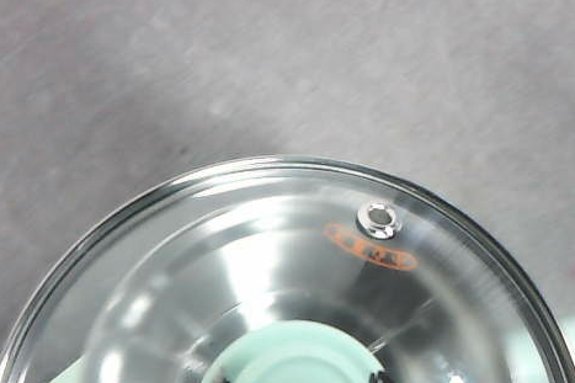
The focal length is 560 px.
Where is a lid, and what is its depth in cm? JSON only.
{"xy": [289, 277], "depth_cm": 16.8}
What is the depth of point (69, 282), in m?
0.152
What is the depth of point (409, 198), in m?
0.169
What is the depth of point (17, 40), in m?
0.405
